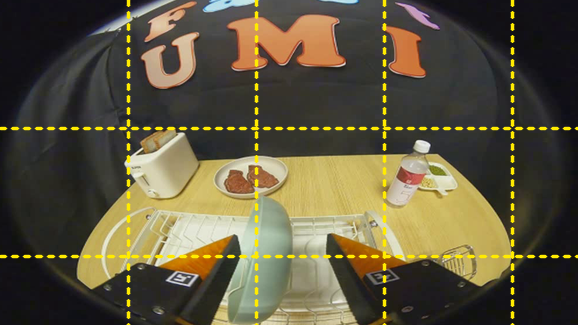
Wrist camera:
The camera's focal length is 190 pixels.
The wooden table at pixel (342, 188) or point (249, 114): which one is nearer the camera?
wooden table at pixel (342, 188)

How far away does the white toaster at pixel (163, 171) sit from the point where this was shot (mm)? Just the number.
414

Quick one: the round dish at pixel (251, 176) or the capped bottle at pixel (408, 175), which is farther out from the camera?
round dish

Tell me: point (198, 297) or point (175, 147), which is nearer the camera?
point (198, 297)

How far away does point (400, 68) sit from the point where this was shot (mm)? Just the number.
438

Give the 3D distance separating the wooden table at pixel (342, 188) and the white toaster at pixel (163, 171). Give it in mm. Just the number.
458

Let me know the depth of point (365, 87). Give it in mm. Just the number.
492

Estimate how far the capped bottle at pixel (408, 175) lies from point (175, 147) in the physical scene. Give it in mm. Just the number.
572

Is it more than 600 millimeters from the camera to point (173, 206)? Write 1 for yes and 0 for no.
0

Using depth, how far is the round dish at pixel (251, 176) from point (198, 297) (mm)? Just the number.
453

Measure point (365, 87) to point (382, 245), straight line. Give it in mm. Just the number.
474

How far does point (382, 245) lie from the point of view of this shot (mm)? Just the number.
292

